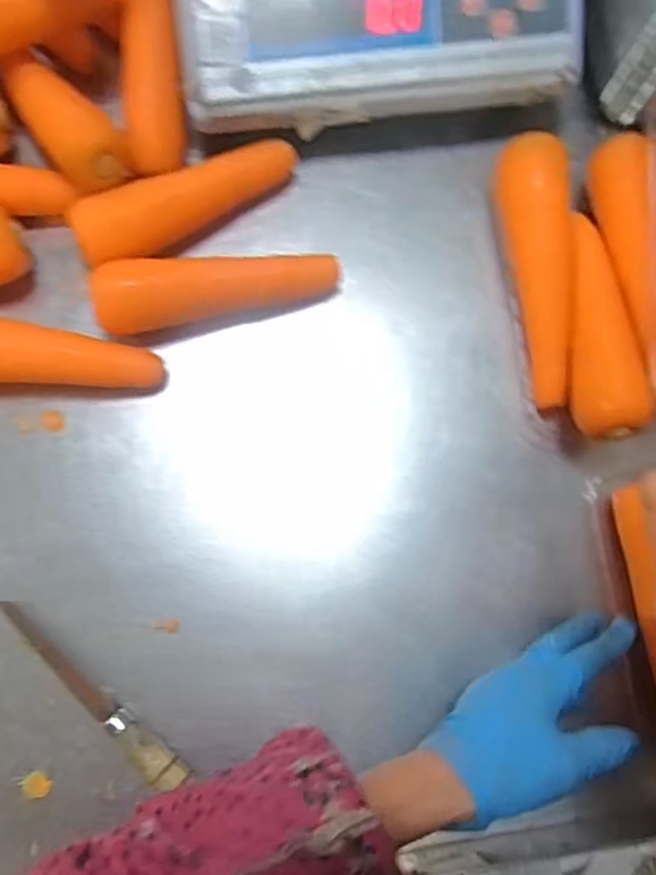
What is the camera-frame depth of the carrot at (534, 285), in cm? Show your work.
Opposite edges: (536, 132), (541, 413)
Actual span across the view ≈ 20.2 cm
Span in pixels = √((541 − 536)² + (413 − 132)²) = 281 px
Focal length ≈ 650 px
Distance = focal length × actual span ÷ span in pixels = 650 × 20.2 ÷ 281 = 46.7 cm
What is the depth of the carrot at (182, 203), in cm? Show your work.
Opposite edges: (74, 238), (296, 165)
Actual span across the view ≈ 16.6 cm
Span in pixels = √((296 − 74)² + (238 − 165)²) = 234 px
Distance = focal length × actual span ÷ span in pixels = 650 × 16.6 ÷ 234 = 46.1 cm
